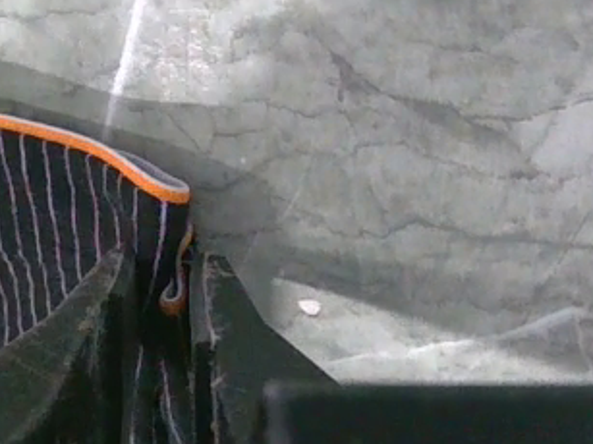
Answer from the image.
- Need depth of the point at (265, 168) from the camera.
- 5.6 inches
- What's the camera depth reading for the point at (68, 62)?
- 5.9 inches
- As seen in the photo, which lies farther from the camera: the point at (37, 369) or the point at (26, 192)?
- the point at (26, 192)
- Report the depth value at the point at (221, 116).
- 5.6 inches
